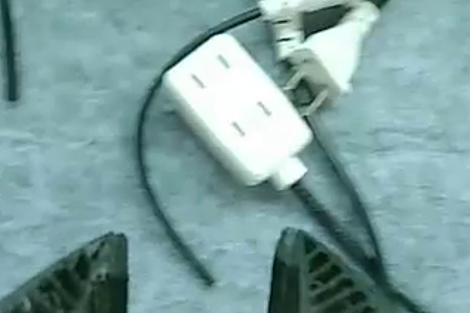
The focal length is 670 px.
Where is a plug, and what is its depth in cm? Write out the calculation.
Pixel: (236, 109)
Edges: (189, 54), (296, 179)
Size in the image = sqrt((296 - 189)^2 + (179 - 54)^2) = 165 px
Real size: about 5.8 cm
Distance = focal length * real size / size in the image = 670 * 5.8 / 165 = 23.6 cm
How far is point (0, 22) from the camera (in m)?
0.258
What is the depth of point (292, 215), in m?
0.243
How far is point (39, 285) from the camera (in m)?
0.104
